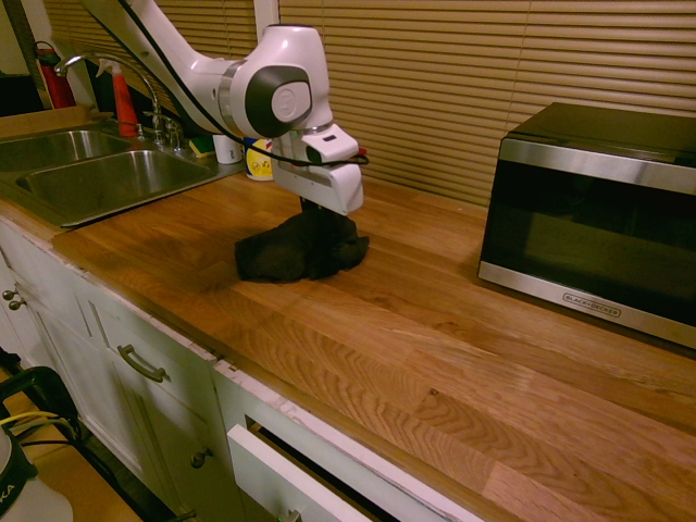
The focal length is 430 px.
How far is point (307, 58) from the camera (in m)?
0.566
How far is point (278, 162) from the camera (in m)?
0.728
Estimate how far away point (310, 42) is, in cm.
56.5
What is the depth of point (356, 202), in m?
0.640
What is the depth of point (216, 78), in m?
0.531
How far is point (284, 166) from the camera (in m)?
0.720
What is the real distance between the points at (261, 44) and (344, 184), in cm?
20.7
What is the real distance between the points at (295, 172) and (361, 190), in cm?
12.6
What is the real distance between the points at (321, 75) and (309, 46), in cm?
4.1
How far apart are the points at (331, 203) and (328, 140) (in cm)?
9.4
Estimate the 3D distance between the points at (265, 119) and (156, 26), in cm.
15.7
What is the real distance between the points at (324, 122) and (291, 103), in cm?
9.4
